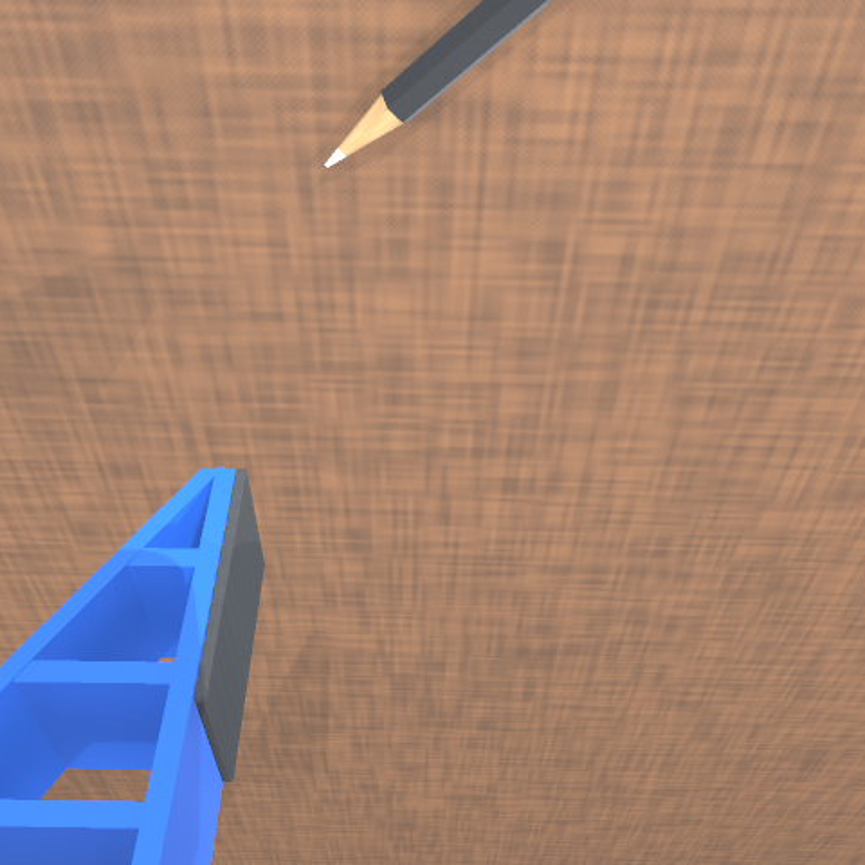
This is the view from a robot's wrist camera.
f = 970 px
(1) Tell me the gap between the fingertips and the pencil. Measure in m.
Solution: 0.126 m
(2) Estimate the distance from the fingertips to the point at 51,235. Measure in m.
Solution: 0.185 m
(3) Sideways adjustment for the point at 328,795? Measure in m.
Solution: Left: 0.065 m
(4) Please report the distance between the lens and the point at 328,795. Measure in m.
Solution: 0.510 m
